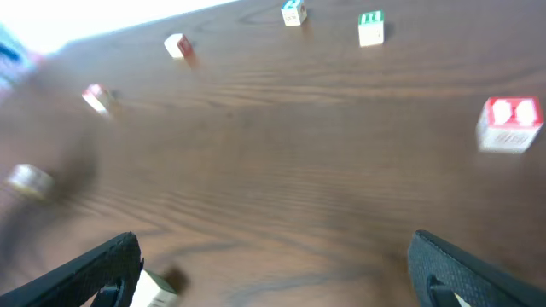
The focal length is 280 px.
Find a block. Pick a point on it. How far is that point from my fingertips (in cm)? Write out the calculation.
Where the fingertips would meet: pixel (269, 253), depth ~ 9.5 cm
Block: pixel (510, 122), depth ~ 20.4 cm
Ahead = object depth - fingertip depth = 20.4 - 9.5 = 10.9 cm
Right of the fingertips ~ 17.9 cm
Down from the fingertips ~ -5.7 cm
Straight-line distance = sqrt(ahead**2 + right**2 + down**2) = sqrt(10.9**2 + 17.9**2 + (-5.7)**2) = 21.7 cm
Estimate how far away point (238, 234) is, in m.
0.255
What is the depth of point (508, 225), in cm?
19.1
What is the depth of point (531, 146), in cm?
21.9
